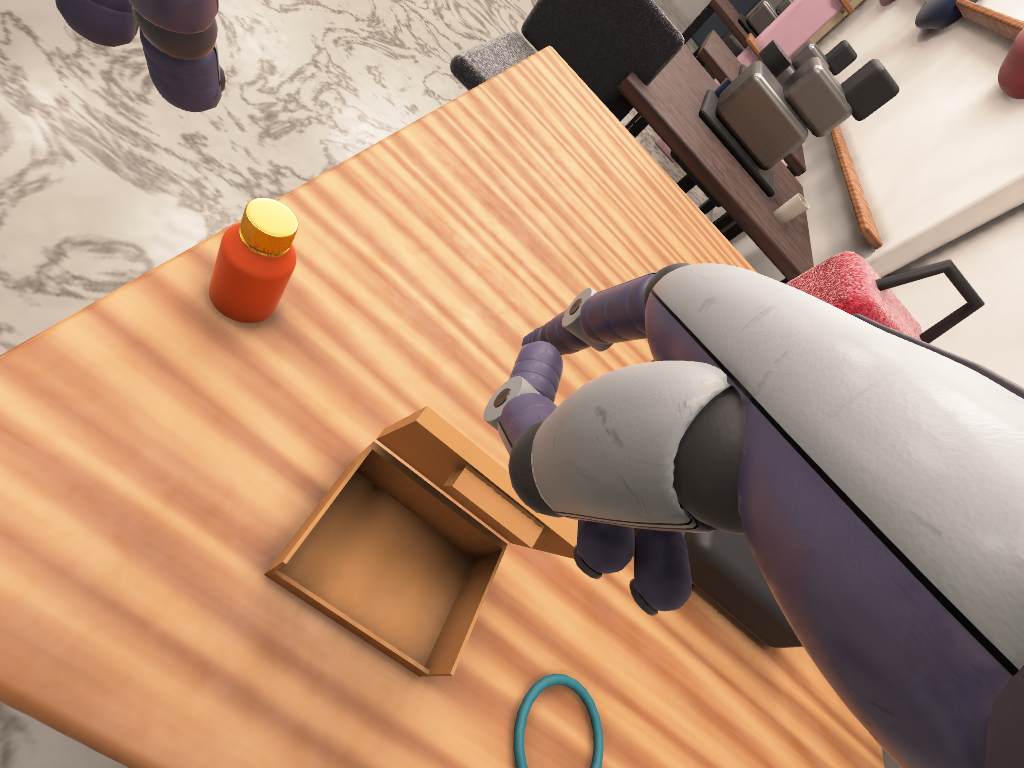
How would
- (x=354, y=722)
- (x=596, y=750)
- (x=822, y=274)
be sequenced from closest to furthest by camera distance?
(x=354, y=722) → (x=596, y=750) → (x=822, y=274)

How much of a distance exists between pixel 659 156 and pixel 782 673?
12.107 ft

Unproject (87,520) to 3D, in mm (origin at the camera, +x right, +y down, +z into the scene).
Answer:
(-299, 96, 347)

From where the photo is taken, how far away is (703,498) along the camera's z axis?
7.8 cm

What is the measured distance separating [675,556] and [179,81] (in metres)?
0.168

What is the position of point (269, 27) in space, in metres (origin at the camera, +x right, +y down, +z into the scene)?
(-0.875, -1.286, 1.779)

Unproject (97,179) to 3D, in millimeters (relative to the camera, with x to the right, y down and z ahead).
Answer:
(-1000, -493, 1189)

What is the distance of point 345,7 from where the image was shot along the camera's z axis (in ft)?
6.935

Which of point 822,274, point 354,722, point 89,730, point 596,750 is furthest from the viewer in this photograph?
point 822,274

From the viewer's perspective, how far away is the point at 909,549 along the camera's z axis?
0.049m

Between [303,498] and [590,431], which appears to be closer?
[590,431]

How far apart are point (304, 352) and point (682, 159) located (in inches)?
61.39

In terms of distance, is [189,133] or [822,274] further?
[189,133]

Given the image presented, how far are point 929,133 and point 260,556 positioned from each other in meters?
2.959

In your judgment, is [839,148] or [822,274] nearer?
[822,274]

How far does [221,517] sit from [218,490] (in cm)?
2.2

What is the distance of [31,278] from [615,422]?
4.589 feet

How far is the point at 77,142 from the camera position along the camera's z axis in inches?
47.22

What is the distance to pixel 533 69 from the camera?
1141mm

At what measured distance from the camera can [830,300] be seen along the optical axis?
93.4cm

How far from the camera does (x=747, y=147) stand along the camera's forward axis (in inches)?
74.26

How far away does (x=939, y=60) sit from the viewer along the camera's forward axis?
2552 millimetres

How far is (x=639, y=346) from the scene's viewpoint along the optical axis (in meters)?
0.885
